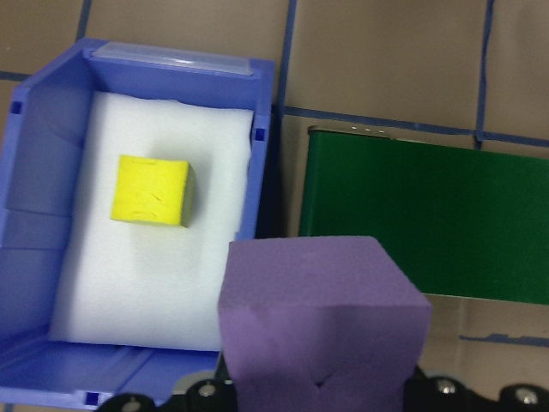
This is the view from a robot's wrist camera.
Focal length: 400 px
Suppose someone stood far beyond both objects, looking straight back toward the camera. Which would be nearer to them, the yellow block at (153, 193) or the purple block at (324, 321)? the yellow block
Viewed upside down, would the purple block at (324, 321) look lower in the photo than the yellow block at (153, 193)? no
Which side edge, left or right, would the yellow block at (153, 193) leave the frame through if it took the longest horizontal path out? right
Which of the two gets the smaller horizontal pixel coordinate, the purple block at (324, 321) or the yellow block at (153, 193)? the yellow block
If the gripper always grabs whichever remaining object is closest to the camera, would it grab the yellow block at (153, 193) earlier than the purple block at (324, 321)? no
